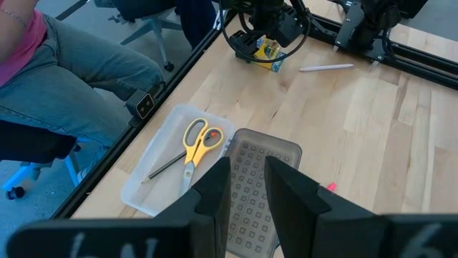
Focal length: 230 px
What's the horizontal offset of the dark pencil seen at <166, 166> from the tool tip in this view? Approximately 12.9 centimetres to the left.
How far past the fingertips, in the pointing direction, is the dark pencil seen at <166, 166>? Roughly 30.0 centimetres ahead of the tips.
